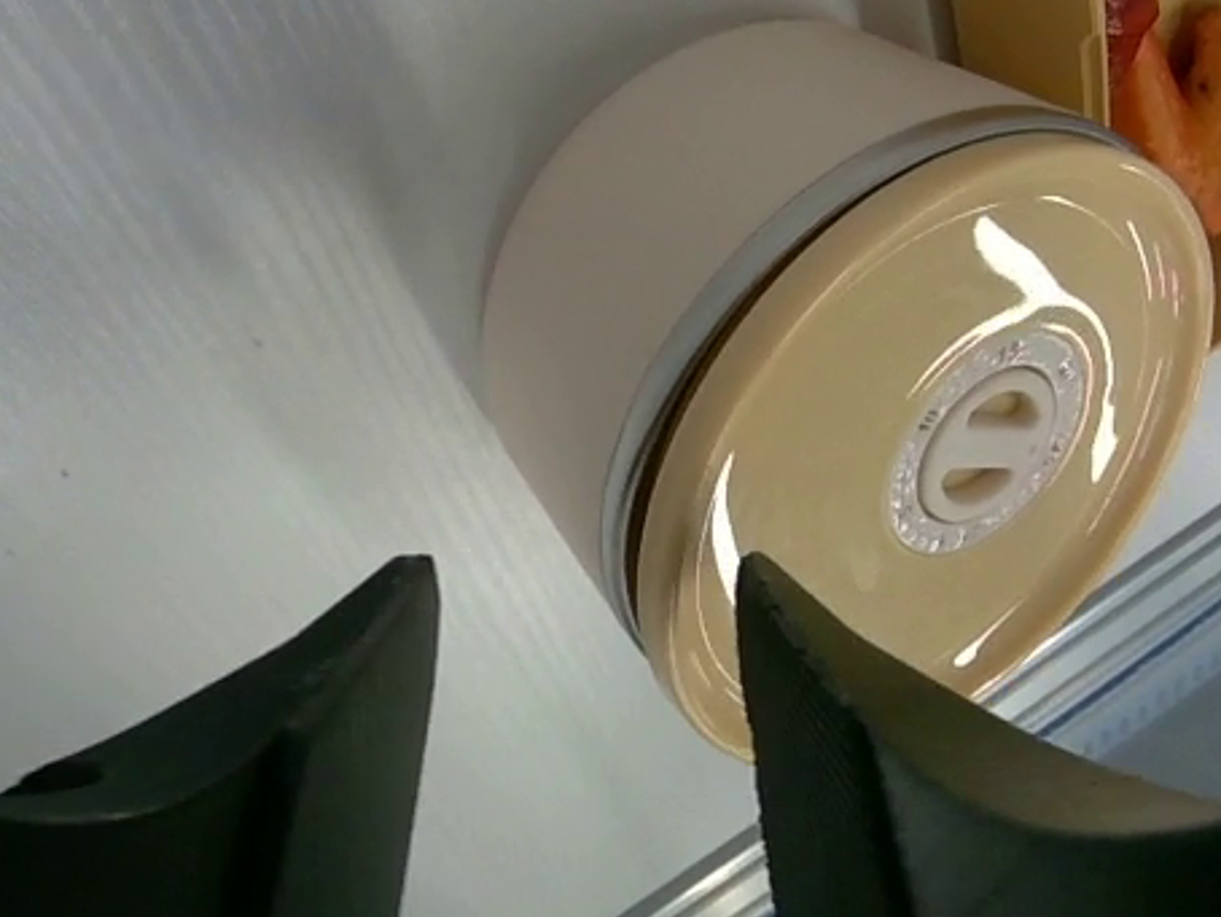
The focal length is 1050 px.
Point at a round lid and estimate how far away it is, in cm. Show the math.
Pixel: (937, 418)
Edge pixels: (690, 717), (1154, 169)
Span in the image = sqrt((1154 - 690)**2 + (717 - 169)**2) = 718 px
Real span ~ 11.3 cm
Depth = focal length * real span / span in the image = 1050 * 11.3 / 718 = 16.5 cm
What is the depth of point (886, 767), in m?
0.077
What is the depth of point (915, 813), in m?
0.071
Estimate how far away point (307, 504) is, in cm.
20.8
